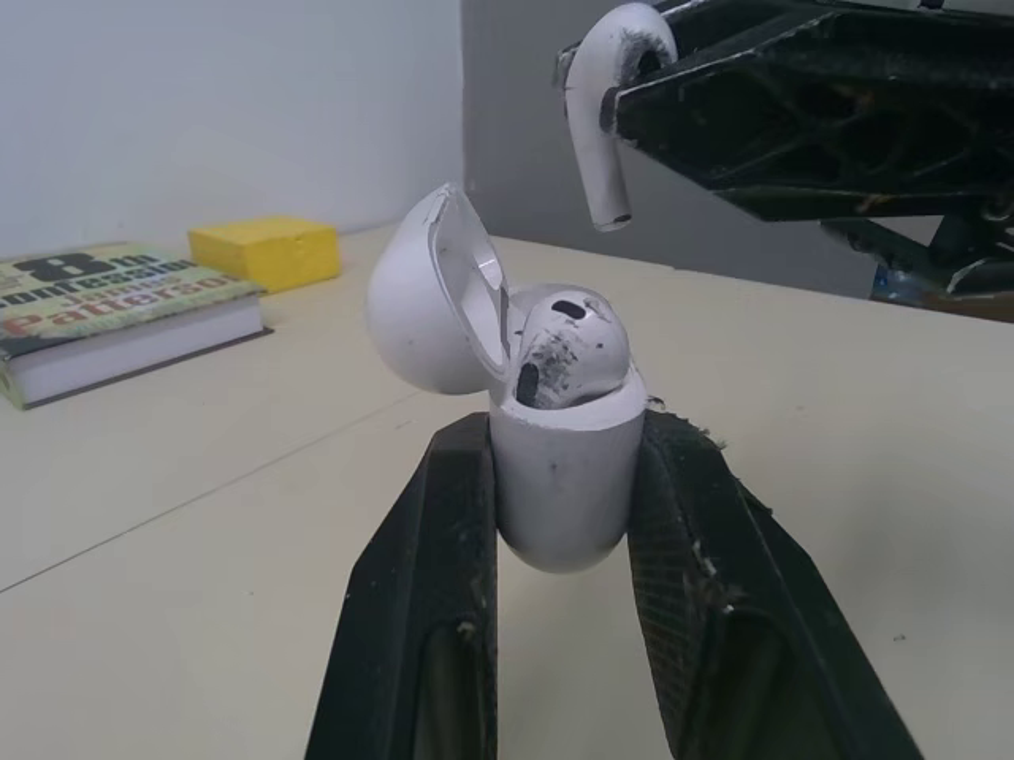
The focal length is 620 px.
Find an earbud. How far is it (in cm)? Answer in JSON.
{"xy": [575, 347], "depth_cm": 7.6}
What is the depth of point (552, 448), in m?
0.074
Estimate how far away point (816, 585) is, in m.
0.061
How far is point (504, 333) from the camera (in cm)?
8.1
